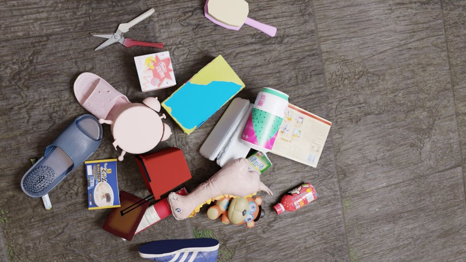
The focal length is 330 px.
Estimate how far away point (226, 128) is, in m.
0.925
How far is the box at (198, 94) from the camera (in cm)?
95.6
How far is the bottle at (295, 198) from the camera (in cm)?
105.2
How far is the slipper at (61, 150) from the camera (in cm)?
87.5
